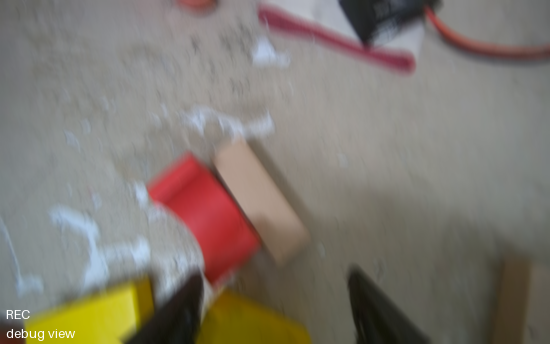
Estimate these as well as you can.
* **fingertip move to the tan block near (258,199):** left by 0.8 cm, up by 1.9 cm and forward by 3.8 cm
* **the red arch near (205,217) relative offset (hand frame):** left by 4.0 cm, up by 1.2 cm and forward by 3.1 cm
